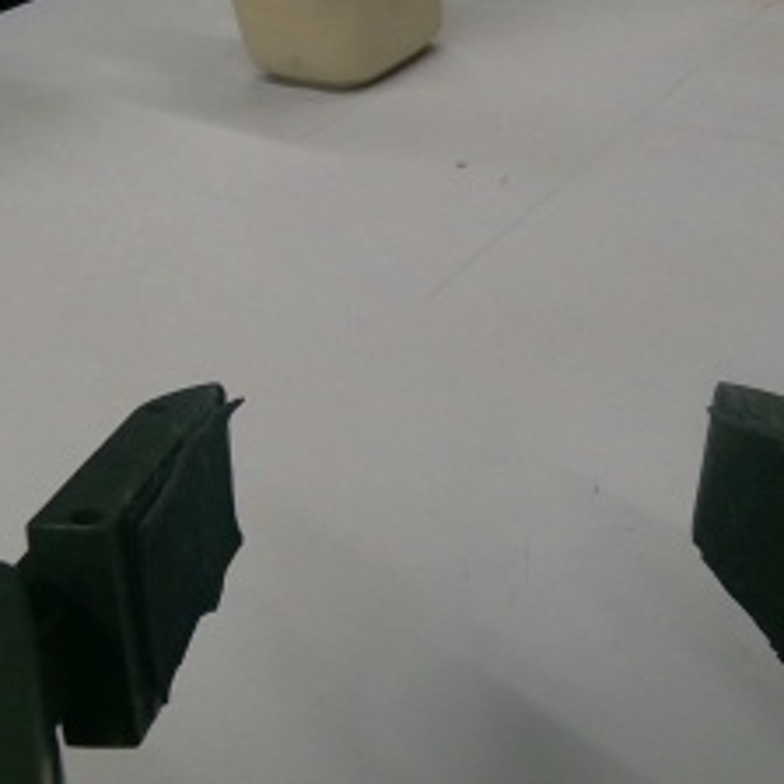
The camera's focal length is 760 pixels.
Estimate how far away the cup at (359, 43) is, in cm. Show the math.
Physical span: about 9.1 cm
Opposite edges: (243, 43), (435, 43)
Apparent span = 435 - 243 = 192 px
Depth = focal length * physical span / apparent span = 760 * 9.1 / 192 = 36.0 cm
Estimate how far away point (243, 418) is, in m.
0.196
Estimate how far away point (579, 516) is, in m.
0.159
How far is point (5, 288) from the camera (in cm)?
25.9
